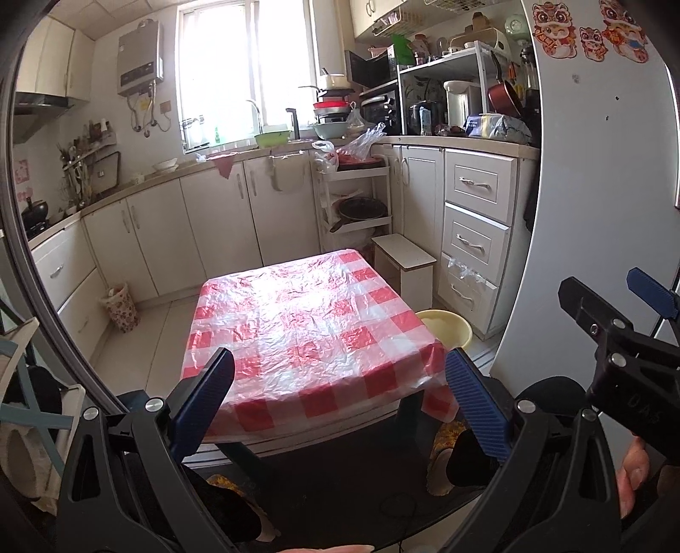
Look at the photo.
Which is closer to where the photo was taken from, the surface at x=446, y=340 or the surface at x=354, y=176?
surface at x=446, y=340
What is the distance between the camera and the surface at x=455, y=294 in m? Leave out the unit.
1.03
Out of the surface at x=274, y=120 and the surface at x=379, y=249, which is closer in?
surface at x=379, y=249
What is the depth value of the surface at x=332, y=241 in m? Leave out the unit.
1.40
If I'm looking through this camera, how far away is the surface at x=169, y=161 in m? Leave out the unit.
1.33
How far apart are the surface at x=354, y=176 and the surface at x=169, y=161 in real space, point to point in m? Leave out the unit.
1.22
